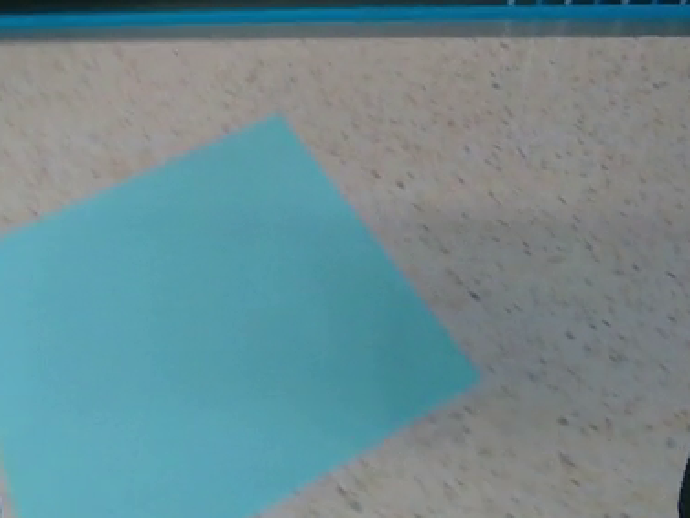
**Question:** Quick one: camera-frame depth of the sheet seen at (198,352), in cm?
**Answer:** 32.1

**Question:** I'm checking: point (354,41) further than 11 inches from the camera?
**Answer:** yes

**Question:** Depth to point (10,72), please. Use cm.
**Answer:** 43.5

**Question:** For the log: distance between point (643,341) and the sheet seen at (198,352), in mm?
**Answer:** 194

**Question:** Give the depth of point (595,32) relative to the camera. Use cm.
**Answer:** 44.5

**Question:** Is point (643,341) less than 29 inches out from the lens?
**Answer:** yes

